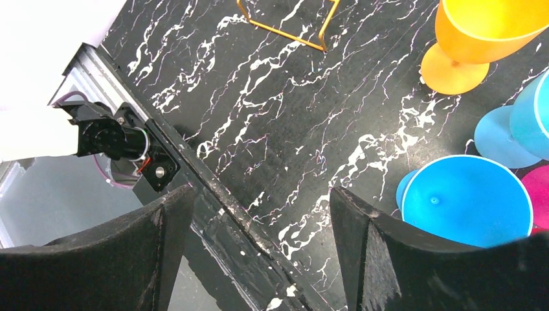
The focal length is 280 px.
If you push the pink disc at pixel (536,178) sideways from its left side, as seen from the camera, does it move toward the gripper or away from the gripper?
away from the gripper
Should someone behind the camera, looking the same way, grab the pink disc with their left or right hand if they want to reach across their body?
left
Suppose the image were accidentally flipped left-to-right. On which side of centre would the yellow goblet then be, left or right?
left
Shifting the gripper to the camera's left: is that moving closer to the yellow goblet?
no
